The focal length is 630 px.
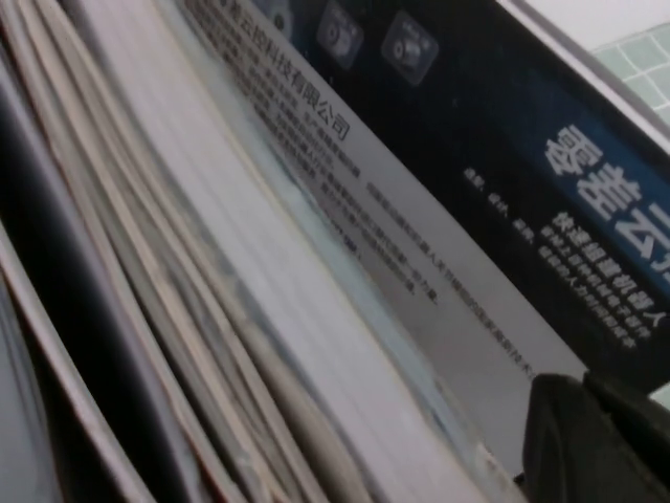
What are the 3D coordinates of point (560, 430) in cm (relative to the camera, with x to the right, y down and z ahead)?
(3.4, 2.6, 9.7)

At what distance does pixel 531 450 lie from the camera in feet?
0.386

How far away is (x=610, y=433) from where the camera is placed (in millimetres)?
90

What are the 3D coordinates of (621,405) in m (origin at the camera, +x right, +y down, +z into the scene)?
(0.044, 0.023, 0.099)

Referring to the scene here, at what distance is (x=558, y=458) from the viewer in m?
0.097

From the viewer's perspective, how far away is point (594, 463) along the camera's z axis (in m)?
0.084

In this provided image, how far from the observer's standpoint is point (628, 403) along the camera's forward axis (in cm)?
10.0

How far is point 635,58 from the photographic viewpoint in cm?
67.6

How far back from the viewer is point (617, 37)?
64.1cm

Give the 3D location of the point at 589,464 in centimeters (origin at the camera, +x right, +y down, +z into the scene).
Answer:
(3.3, 2.7, 8.4)

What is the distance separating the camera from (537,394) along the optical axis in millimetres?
113

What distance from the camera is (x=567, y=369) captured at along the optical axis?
155mm
